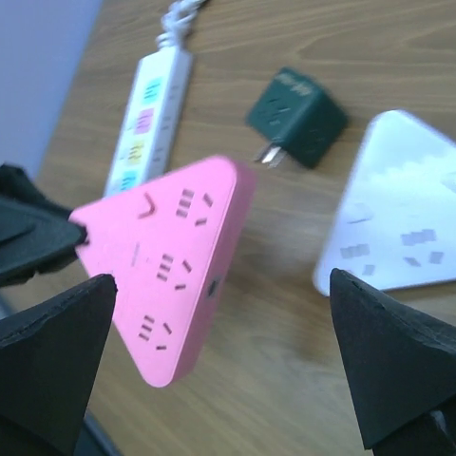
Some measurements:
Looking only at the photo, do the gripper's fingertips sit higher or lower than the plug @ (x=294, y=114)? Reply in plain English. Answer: The gripper's fingertips are lower in the photo.
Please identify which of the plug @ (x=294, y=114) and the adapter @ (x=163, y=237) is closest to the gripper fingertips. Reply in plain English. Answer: Go with the adapter.
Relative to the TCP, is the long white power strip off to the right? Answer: No.
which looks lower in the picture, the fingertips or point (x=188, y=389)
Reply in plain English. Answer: In the picture, point (x=188, y=389) appears lower than the fingertips.
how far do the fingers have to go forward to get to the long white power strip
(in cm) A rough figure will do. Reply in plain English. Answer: Approx. 37 cm.
